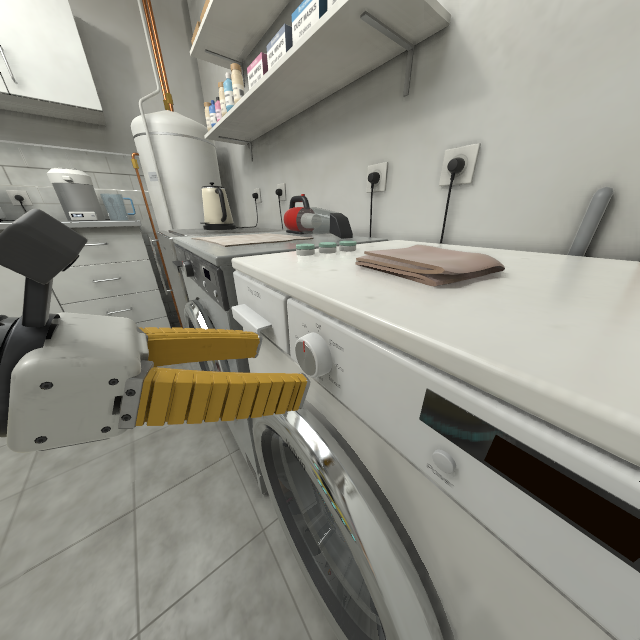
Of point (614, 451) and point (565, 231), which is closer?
point (614, 451)

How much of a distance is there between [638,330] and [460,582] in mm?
247

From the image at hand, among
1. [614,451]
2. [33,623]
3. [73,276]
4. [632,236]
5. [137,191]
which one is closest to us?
[614,451]

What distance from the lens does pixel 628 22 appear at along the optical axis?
1.218 ft

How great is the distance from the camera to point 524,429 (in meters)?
0.125

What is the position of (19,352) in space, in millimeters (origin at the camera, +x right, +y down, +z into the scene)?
(-148, 16, 113)

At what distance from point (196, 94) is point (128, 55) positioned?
0.403 m

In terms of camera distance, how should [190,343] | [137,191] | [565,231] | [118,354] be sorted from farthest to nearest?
[137,191]
[565,231]
[190,343]
[118,354]

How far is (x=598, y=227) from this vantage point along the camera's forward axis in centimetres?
44.8

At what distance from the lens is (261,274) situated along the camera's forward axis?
357mm

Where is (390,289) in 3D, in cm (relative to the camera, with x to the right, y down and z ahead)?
(8.0, -3.5, 26.1)

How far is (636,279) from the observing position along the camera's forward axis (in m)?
0.294

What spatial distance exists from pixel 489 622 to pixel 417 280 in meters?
0.308

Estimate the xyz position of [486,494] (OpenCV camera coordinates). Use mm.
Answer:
(111, 116, 153)

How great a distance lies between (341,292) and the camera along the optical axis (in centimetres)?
25.2

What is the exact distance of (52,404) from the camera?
113 millimetres

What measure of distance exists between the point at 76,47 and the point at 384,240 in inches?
77.01

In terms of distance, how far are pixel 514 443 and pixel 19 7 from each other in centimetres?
237.4

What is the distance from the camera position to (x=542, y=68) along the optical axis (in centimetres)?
45.2

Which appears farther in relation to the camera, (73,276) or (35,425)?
(73,276)

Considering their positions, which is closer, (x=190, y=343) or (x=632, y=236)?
(x=190, y=343)

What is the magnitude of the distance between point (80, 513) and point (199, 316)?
819mm

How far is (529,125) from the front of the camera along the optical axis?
1.591 feet
